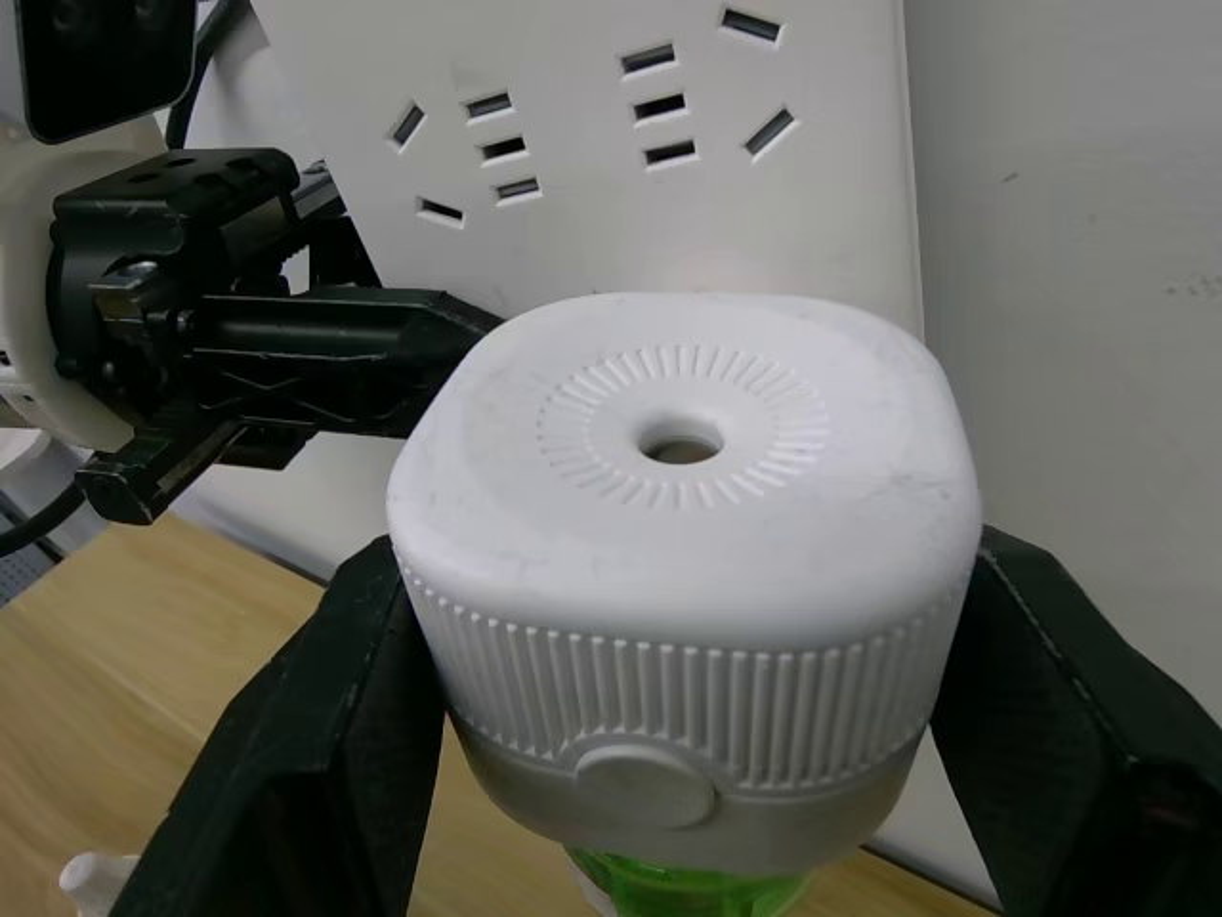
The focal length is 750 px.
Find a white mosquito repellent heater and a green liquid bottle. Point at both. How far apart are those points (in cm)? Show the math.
White mosquito repellent heater: at (680, 516), depth: about 6.6 cm
Green liquid bottle: at (669, 887), depth: about 8.7 cm
Offset in the image plane: about 4.5 cm
Depth offset = 8.7 - 6.6 = 2.1 cm
Total distance = sqrt(offset in the image plane^2 + depth offset^2) = sqrt(4.5^2 + 2.1^2) = 5.0 cm
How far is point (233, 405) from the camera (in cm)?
14.1
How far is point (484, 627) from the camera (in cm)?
6.5
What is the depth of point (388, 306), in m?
0.12
